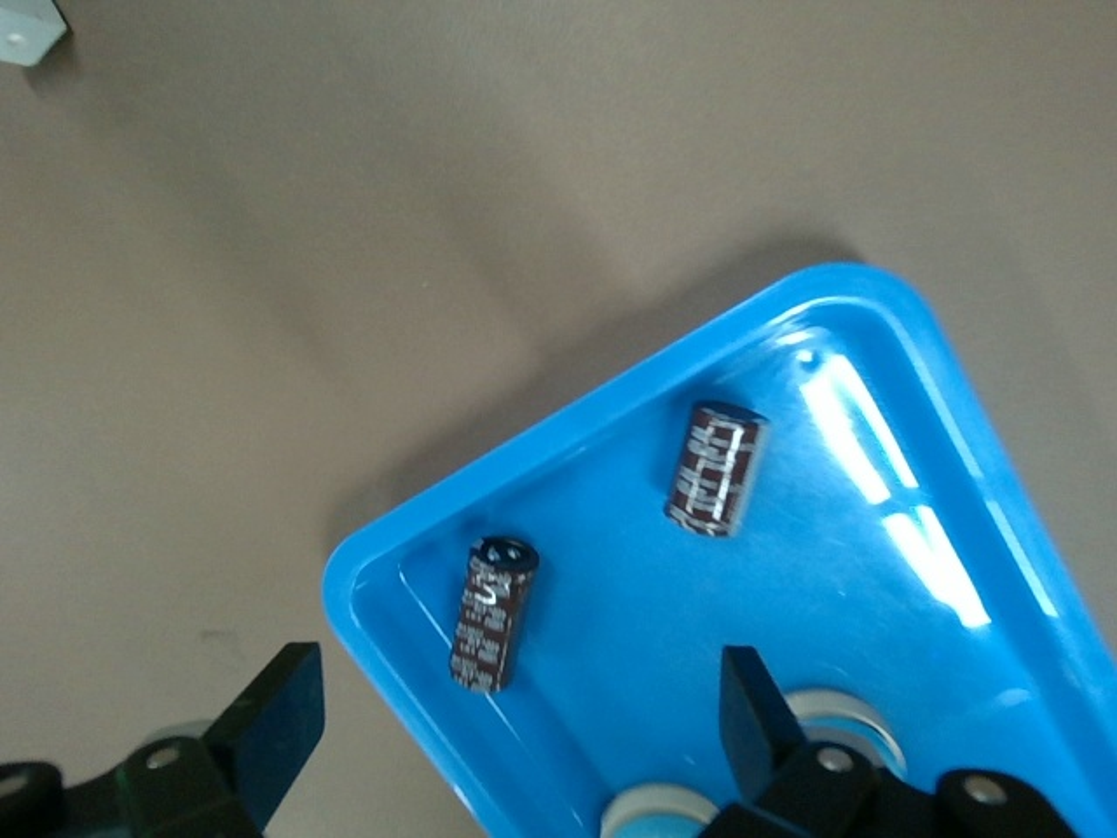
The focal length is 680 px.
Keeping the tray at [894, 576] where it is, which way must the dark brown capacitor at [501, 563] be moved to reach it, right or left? Right
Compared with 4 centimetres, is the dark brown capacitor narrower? Yes
